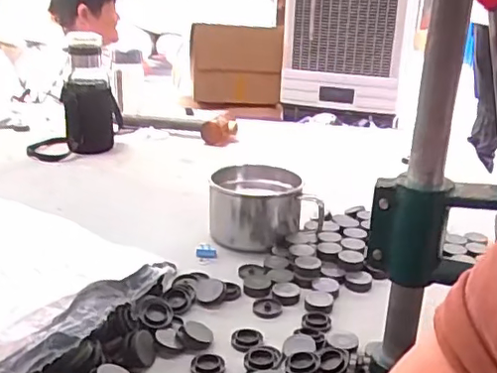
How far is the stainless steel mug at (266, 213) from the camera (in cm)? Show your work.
Edges: (208, 208), (324, 208)
True size ≈ 16.8 cm
Apparent size = 324 − 208 = 116 px
Focal length ≈ 580 px
Depth = focal length × true size / apparent size = 580 × 16.8 / 116 = 84.0 cm
